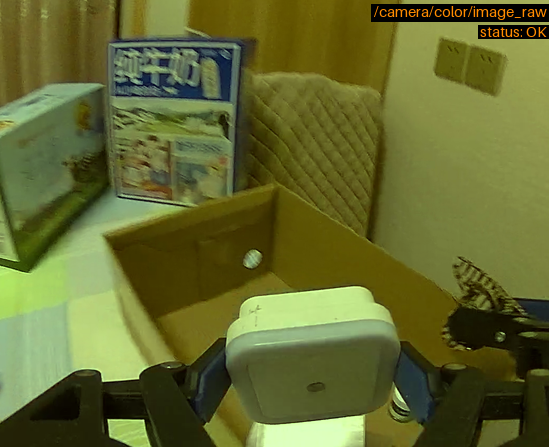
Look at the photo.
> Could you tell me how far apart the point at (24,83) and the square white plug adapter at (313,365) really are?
About 1492mm apart.
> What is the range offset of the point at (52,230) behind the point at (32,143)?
About 78mm further away.
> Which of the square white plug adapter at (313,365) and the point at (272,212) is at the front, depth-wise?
Looks like the square white plug adapter at (313,365).
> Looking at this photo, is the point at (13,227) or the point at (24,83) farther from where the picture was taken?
The point at (24,83), by depth.
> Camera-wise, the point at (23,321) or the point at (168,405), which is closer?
It looks like the point at (168,405) is nearer.
